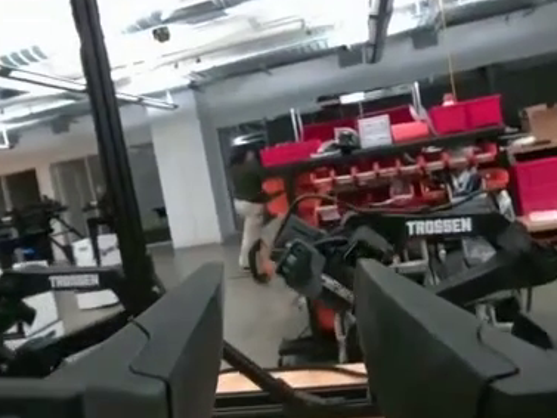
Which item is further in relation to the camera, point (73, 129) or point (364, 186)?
point (73, 129)

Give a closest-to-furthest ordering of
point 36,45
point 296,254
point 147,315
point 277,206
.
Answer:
point 147,315 → point 296,254 → point 277,206 → point 36,45

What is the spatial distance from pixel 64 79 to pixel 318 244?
182.34 inches

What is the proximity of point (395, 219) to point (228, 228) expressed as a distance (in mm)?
4444

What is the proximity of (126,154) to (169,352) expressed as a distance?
2.435ft

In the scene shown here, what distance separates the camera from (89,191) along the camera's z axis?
186.64 inches

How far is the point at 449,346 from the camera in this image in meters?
0.068

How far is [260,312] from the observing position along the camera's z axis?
12.304 feet

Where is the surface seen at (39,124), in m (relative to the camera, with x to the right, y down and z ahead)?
(-2.441, -0.857, 4.671)

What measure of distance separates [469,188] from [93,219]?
12.305ft

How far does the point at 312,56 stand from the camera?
16.693ft

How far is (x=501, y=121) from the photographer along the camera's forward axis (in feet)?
7.058

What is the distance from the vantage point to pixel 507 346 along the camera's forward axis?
6.9 cm

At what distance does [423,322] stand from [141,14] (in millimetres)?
4729

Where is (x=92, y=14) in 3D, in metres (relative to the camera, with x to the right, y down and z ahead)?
(-0.297, -0.310, 0.732)

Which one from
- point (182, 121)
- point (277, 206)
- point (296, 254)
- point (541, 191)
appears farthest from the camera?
point (182, 121)

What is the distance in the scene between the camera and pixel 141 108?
5.205 meters

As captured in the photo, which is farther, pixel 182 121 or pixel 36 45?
pixel 182 121

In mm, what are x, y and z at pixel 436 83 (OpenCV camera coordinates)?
(1541, -1237, 4815)

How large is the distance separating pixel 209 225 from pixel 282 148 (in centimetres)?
253.0

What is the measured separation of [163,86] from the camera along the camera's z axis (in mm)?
5109

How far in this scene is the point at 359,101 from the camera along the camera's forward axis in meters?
4.600

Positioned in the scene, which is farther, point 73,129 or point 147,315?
point 73,129
